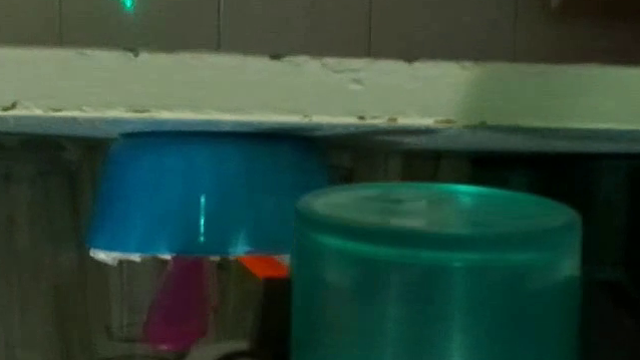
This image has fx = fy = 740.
(1) If I'm looking through this camera, how far away is pixel (547,13)?
(1) 543 mm (2) 2185 mm (3) 1089 mm (4) 271 mm
Solution: 1
(2) Camera-to-blue cup seen at (209,194) range?
(1) 284 mm (2) 174 mm (3) 107 mm
Solution: 1
(3) Answer this for the image: pixel (149,191) closer to the camera than pixel (127,70)?
(1) No (2) Yes
Solution: 1
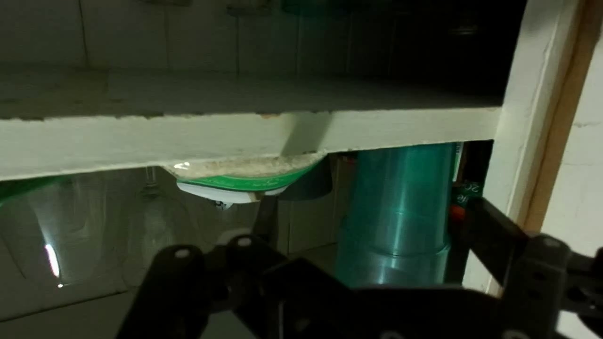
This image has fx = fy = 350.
(4) If I'm looking through this camera, how far away is the green-rimmed dish seen at (245,181)?
(1) 217 mm (2) 127 mm
Solution: 1
(5) Camera-to-cupboard side wall seen at (528,117) range?
(1) 395 mm (2) 210 mm
Solution: 2
(6) Answer this for the image: the cup seen at (400,212) closer to the camera than pixel (582,309)?
(1) No (2) Yes
Solution: 1
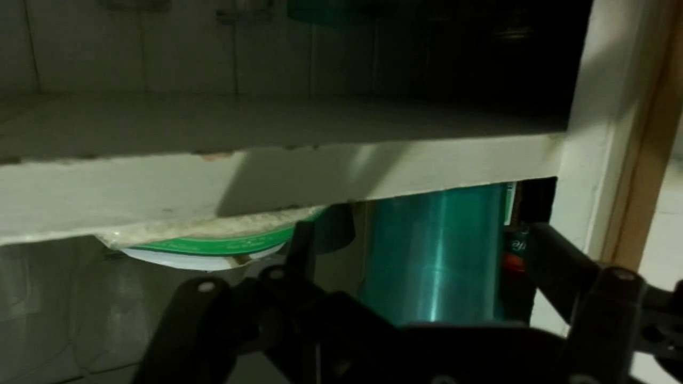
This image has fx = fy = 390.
(7) If I'm looking through this camera, how far away is the green-rimmed packet seen at (213,242)?
(1) 365 mm (2) 173 mm (3) 772 mm
Solution: 2
(8) Camera-to-cup seen at (435,256) range?
(1) 194 mm (2) 389 mm
Solution: 1
(9) Answer this for the image: pixel (577,179) closer to the camera than pixel (338,244)?
(1) Yes (2) No
Solution: 1
